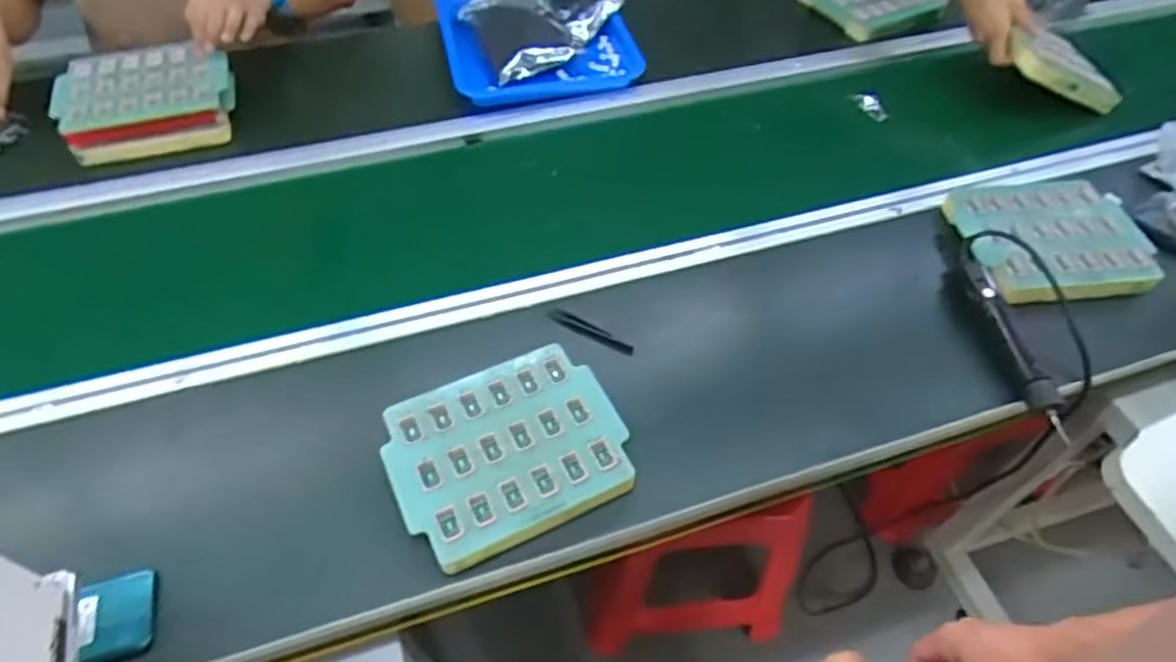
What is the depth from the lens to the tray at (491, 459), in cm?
70.4
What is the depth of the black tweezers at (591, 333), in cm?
81.3
